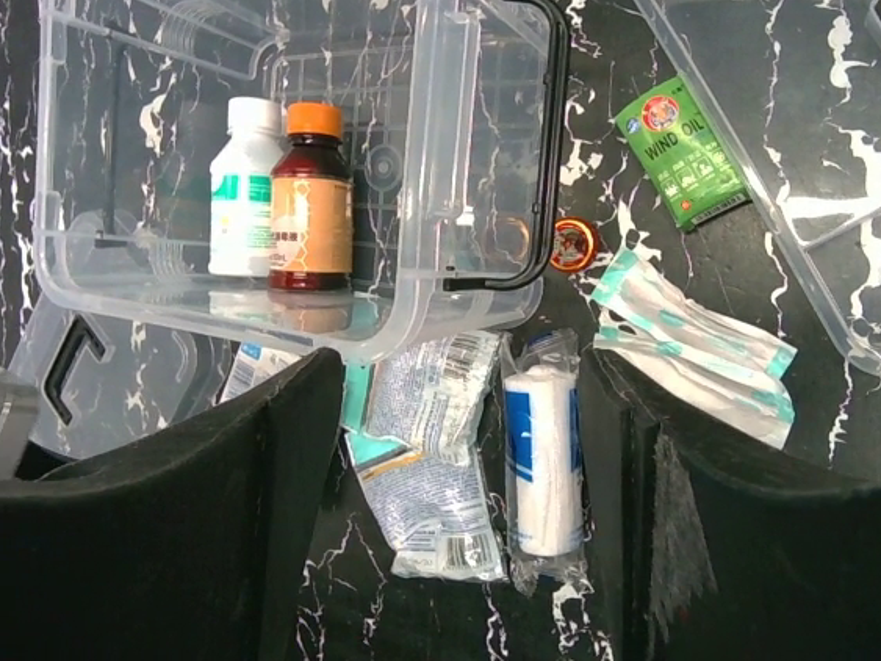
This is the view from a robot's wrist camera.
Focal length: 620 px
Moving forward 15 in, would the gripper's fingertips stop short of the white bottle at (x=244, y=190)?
No

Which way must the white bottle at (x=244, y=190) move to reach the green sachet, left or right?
Right

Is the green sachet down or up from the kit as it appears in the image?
Down

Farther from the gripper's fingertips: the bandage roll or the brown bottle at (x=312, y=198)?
The brown bottle

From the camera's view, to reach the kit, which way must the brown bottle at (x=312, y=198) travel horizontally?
Left

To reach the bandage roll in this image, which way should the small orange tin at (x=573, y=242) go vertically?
Down

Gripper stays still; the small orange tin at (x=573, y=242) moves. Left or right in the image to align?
Left

